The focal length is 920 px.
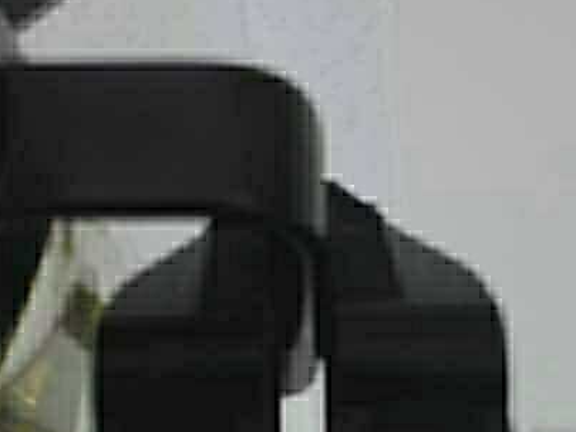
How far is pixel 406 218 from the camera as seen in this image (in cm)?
57.4

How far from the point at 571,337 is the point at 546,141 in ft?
0.487

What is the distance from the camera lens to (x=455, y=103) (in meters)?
0.521

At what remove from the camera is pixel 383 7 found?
500mm

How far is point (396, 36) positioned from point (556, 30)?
0.089 m

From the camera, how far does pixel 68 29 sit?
15.30 inches

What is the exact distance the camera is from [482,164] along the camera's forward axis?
0.539 metres

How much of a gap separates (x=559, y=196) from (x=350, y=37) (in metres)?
0.157

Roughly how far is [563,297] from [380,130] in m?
0.162

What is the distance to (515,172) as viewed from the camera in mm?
537

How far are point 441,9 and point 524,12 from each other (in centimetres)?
4.5

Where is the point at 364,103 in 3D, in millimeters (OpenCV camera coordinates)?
(45, -67, 538)

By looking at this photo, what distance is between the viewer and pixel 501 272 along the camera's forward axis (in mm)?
578

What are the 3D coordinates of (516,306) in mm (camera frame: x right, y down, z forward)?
(148, 59, 589)

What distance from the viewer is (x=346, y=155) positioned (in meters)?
0.564

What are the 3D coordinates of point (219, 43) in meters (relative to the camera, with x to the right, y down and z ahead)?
(-0.041, -0.103, 0.543)

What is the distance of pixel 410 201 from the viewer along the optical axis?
0.566m

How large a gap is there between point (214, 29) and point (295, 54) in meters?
0.050
